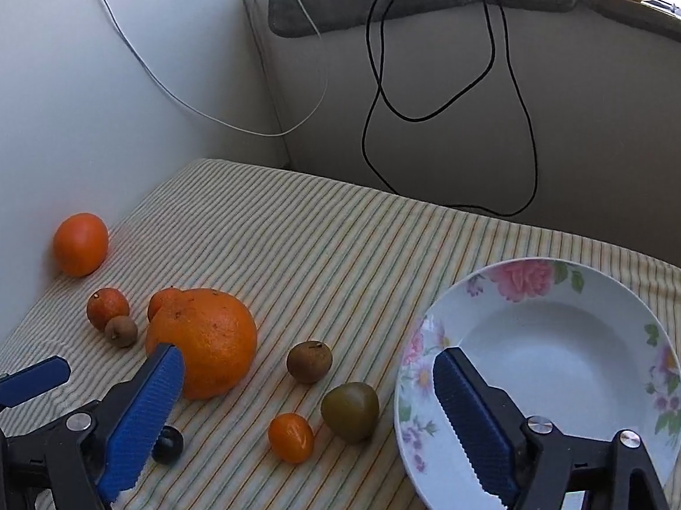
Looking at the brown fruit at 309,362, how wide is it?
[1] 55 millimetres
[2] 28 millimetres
2
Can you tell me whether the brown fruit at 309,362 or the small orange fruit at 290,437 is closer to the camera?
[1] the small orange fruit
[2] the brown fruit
1
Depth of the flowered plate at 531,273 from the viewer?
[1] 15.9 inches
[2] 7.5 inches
2
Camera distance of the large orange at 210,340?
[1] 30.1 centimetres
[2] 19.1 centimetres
2
